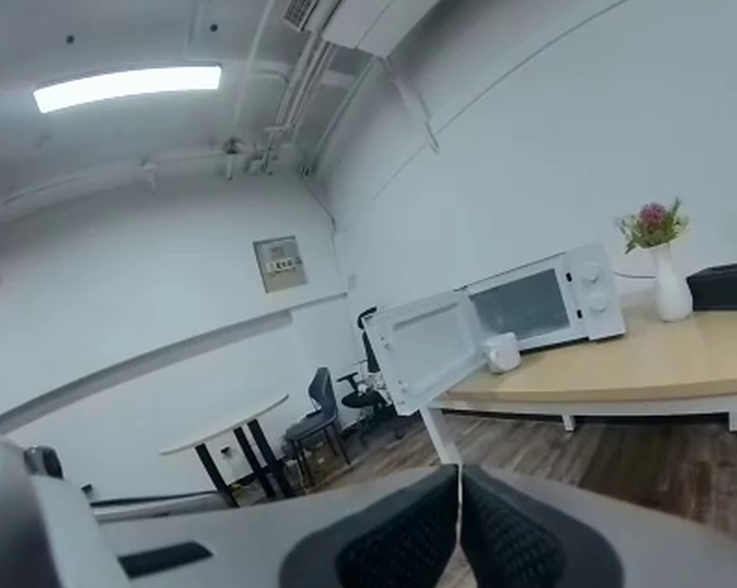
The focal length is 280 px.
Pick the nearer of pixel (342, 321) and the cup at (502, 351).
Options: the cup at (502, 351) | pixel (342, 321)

the cup at (502, 351)

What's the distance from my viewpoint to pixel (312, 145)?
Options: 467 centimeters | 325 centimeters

325 centimeters

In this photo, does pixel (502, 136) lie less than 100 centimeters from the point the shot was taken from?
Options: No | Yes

No

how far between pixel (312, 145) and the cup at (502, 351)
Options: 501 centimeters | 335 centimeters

335 centimeters

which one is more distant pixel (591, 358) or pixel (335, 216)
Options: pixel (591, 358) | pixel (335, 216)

pixel (335, 216)

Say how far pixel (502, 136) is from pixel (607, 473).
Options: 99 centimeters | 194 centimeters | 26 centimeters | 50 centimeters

194 centimeters

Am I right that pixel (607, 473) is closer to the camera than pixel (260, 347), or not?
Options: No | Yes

Yes

